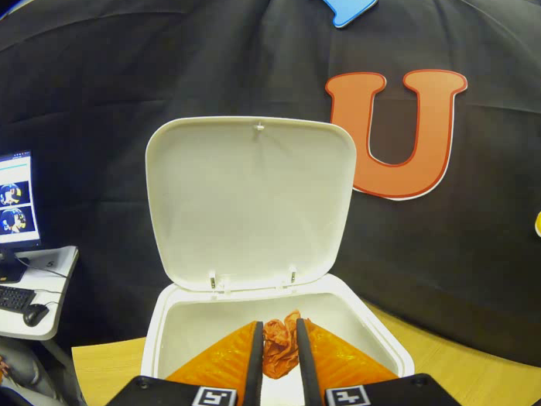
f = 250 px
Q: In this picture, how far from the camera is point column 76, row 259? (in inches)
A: Roughly 30.1 in.
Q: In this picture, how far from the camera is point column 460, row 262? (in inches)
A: Roughly 12.6 in.
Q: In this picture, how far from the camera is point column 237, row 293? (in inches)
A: Roughly 10.5 in.
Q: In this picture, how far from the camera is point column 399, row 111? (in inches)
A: Roughly 15.3 in.
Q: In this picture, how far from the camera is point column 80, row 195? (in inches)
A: Roughly 29.0 in.
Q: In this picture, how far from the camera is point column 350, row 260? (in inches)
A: Roughly 19.3 in.
